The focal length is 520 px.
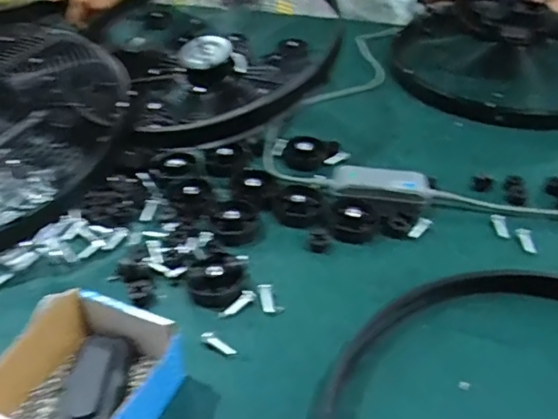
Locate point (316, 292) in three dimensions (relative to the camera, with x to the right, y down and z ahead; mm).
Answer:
(42, 93, 582)

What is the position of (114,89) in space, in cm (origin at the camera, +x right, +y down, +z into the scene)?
(-23.2, -17.0, 72.9)

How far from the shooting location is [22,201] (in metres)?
0.663

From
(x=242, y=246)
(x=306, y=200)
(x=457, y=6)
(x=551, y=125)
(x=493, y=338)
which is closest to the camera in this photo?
(x=493, y=338)

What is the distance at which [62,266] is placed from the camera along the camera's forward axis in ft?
1.934

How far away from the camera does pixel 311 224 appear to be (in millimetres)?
644

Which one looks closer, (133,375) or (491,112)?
(133,375)

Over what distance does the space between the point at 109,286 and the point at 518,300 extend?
447 millimetres

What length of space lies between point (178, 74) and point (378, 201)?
427 mm

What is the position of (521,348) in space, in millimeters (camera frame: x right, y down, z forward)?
(236, 136, 503)

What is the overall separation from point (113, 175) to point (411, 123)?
501mm

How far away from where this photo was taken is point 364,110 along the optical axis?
92.2 centimetres

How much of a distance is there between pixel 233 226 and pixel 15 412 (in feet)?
0.971

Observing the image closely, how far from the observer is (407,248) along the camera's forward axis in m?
0.629

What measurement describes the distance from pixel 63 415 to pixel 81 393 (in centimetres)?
2.0

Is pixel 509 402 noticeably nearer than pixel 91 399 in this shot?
No

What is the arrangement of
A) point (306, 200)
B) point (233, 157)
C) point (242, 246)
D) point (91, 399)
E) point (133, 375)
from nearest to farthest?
point (91, 399), point (133, 375), point (242, 246), point (306, 200), point (233, 157)

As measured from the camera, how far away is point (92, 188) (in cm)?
69.0

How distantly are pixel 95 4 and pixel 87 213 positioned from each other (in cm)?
50.1

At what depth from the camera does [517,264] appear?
0.595 m

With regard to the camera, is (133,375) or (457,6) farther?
(457,6)

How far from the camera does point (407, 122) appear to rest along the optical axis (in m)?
0.894

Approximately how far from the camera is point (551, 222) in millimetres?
635
